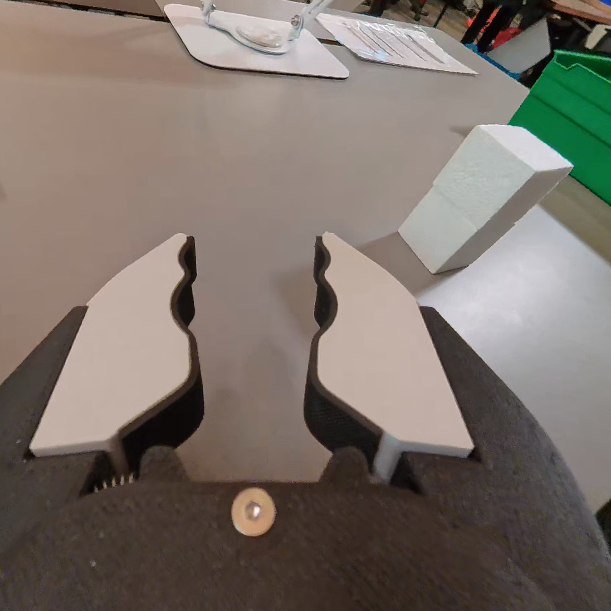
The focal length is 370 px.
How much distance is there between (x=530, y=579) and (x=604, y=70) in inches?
30.87

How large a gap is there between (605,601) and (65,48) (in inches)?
17.94

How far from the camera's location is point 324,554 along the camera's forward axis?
0.167 feet

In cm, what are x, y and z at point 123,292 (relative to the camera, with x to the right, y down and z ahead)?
(-4.8, -0.4, 9.1)

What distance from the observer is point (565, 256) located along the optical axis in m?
0.387

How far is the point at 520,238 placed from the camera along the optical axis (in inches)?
14.83

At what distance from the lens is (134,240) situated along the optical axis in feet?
0.695

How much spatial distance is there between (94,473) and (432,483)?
0.053 m

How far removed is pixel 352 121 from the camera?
404 millimetres

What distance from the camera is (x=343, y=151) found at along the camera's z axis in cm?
36.0

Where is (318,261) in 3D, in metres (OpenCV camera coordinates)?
(0.003, -0.017, 0.130)

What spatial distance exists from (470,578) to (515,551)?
11 millimetres

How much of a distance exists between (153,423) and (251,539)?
0.089 ft

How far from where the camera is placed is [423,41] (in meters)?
0.710

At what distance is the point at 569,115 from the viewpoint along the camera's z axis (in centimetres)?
49.3

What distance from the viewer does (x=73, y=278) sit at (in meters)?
0.184

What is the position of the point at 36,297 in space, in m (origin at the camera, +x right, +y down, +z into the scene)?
(-0.139, -0.005, 0.171)
